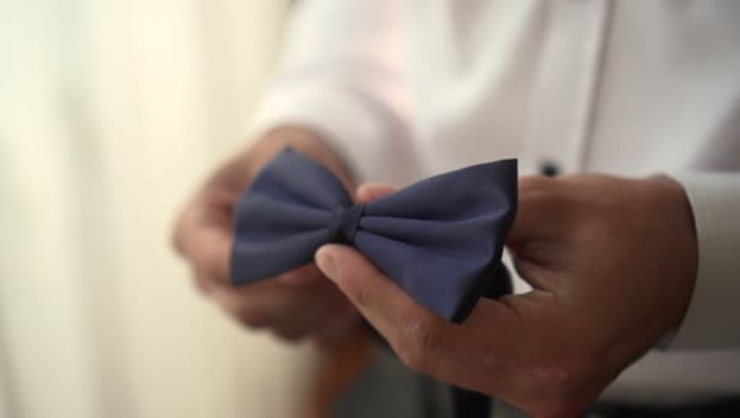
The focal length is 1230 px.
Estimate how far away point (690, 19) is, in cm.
59.5
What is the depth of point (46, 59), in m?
0.741
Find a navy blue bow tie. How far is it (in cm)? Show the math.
Pixel: (386, 228)
Opposite edges: (237, 219), (503, 238)
Size in pixels = √((503 − 237)² + (238 − 219)²) = 267 px
Actual size ≈ 11.0 cm
Depth = focal length × actual size / size in pixels = 1230 × 11.0 / 267 = 50.7 cm
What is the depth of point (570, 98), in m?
0.634
